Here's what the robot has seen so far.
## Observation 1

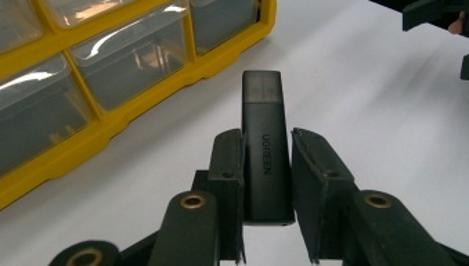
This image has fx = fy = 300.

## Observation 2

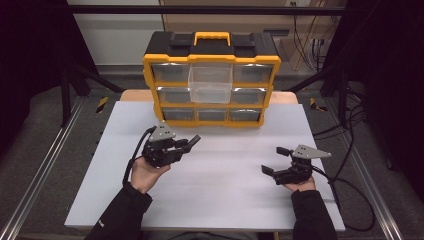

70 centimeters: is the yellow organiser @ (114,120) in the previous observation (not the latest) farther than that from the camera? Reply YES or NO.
NO.
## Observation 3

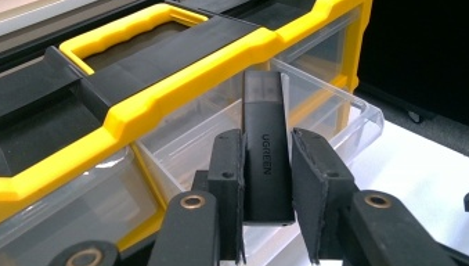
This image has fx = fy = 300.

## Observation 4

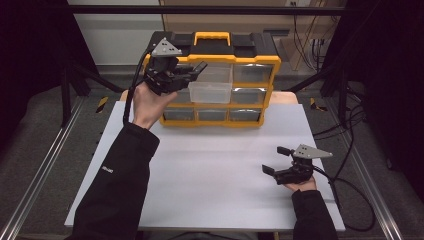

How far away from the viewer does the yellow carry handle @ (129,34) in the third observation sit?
Roughly 27.5 centimeters.
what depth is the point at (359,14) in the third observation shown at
Roughly 28.3 centimeters.
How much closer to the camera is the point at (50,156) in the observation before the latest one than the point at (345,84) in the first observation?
20.3 centimeters.
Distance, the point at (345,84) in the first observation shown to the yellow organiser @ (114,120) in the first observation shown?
Roughly 26.4 centimeters.
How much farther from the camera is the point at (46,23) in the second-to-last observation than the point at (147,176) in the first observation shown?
78.6 centimeters.
